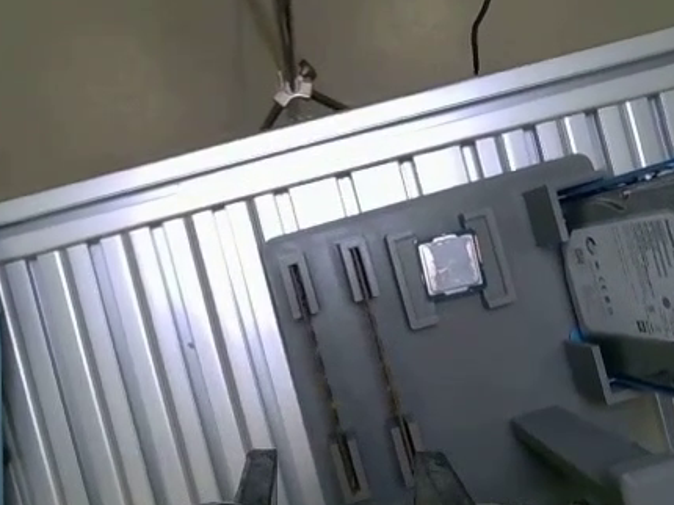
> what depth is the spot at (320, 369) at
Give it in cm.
36.8 cm
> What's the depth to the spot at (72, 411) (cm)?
36.7 cm
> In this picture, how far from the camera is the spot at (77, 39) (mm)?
1169 mm
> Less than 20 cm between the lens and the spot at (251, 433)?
no
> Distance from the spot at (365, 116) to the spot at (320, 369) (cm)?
15.5 cm
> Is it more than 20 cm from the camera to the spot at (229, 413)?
yes
